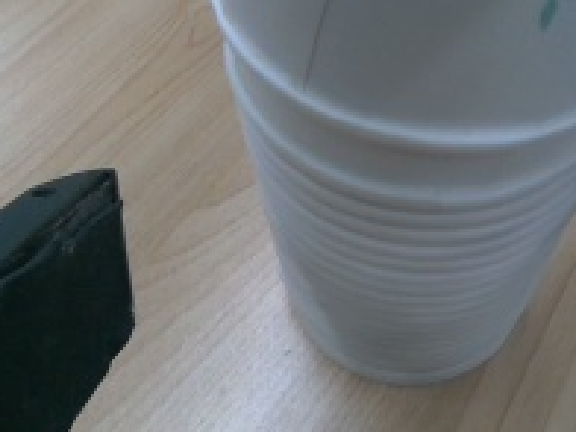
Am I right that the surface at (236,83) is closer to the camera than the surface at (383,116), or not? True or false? false
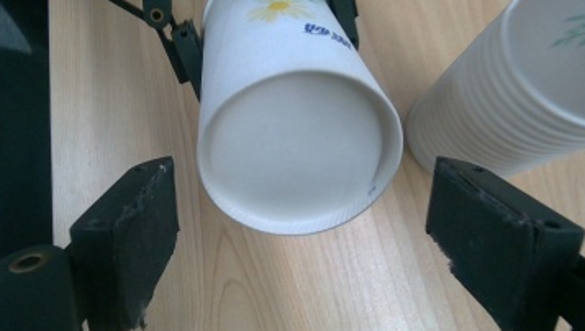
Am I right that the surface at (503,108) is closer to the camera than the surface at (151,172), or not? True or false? false
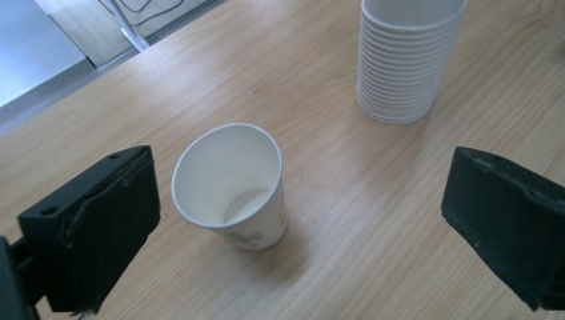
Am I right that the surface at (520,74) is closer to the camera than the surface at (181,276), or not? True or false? false
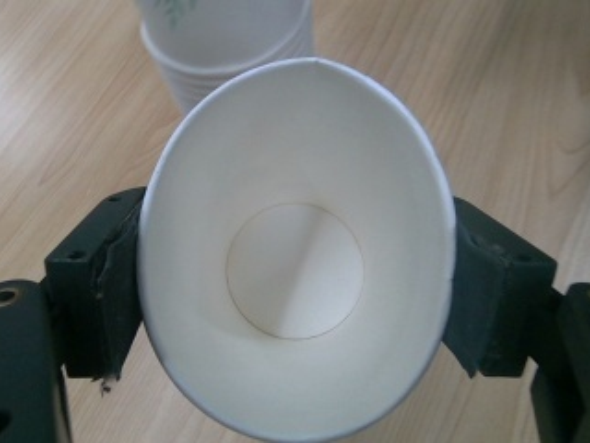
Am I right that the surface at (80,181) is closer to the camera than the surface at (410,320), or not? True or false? false
